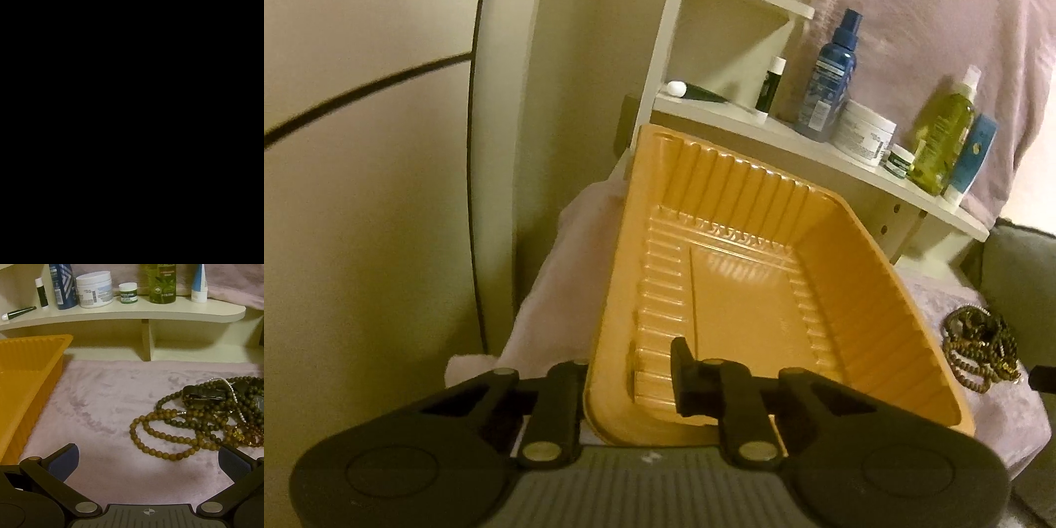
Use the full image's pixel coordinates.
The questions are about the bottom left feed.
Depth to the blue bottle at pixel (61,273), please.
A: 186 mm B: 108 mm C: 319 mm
C
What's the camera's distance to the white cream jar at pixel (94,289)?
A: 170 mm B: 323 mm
B
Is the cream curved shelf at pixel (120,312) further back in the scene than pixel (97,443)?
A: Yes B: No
A
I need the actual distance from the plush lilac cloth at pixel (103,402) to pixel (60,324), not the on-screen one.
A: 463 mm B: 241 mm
B
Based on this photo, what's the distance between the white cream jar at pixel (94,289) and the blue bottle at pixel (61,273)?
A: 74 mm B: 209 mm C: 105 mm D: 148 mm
A
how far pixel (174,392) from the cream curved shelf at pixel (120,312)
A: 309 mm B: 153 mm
B
